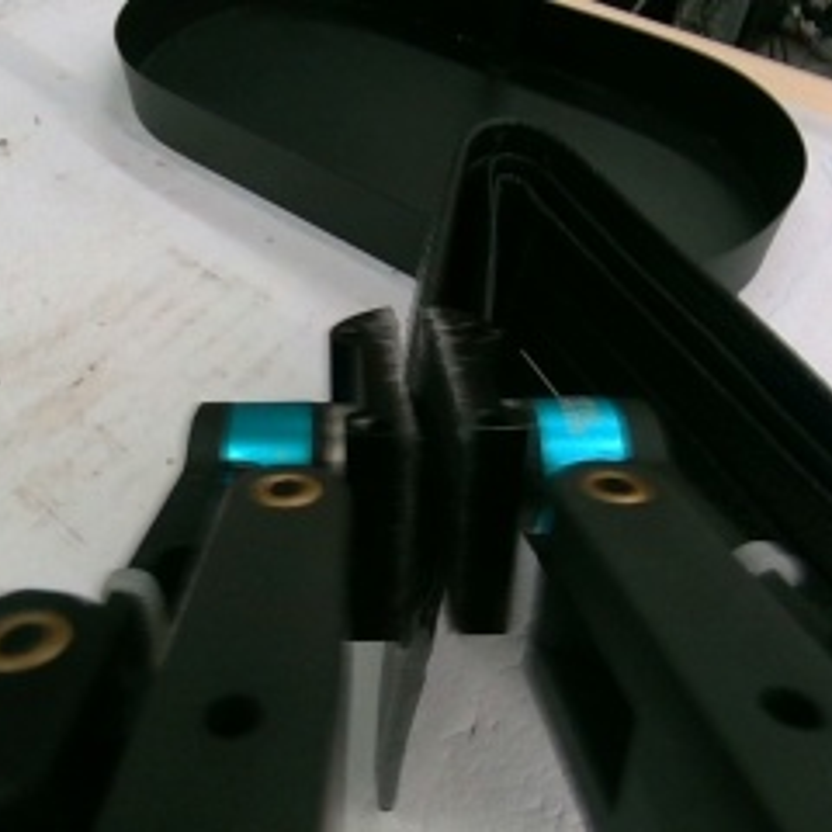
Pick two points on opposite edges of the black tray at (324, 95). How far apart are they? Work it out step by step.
Actual size ≈ 25.6 cm
Edge pixels: (139, 117), (804, 152)
Size in pixels = sqrt((804 - 139)^2 + (152 - 117)^2) = 666 px
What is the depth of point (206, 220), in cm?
29.0
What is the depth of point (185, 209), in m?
0.294
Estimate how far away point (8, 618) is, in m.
0.062
